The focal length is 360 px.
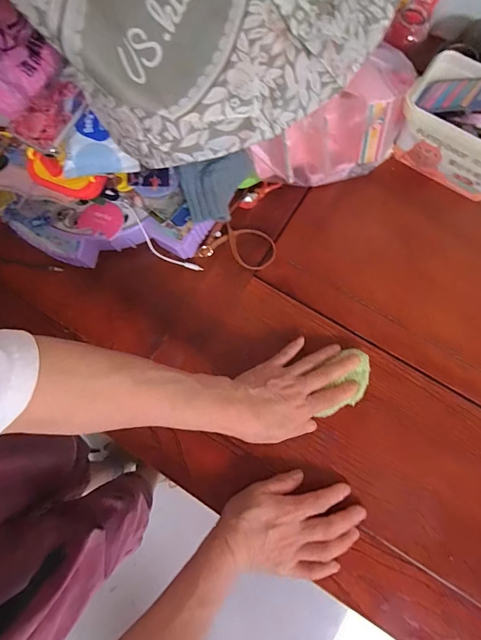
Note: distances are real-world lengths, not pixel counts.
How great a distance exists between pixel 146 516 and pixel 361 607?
546 millimetres

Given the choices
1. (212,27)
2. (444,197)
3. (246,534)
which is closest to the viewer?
(212,27)

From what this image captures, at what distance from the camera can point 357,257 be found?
0.475 metres

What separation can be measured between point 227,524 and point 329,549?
0.361ft

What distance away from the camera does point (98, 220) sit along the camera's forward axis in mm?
471

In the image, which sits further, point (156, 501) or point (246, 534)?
point (156, 501)

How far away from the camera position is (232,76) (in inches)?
13.17

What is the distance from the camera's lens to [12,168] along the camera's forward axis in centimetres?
46.5

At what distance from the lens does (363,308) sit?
461 millimetres

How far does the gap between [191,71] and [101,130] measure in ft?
0.422

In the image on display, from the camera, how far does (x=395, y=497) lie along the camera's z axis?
0.428 m

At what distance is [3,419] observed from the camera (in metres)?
0.262

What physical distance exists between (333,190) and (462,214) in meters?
0.184

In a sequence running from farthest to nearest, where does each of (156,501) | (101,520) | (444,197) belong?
(156,501) → (101,520) → (444,197)

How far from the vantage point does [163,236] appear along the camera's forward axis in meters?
0.473

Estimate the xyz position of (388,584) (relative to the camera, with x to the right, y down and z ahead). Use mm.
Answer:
(161, 282, 408)

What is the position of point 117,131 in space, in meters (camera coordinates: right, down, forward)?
(-0.127, -0.199, 0.369)

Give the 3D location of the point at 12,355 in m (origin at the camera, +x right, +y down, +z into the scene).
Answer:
(-0.147, 0.021, 0.250)

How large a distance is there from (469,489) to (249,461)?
0.256 meters

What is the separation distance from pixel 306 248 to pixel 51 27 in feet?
1.124

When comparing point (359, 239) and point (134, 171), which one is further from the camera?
point (359, 239)

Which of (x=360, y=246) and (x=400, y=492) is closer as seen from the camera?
(x=400, y=492)

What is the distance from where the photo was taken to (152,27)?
1.059 ft
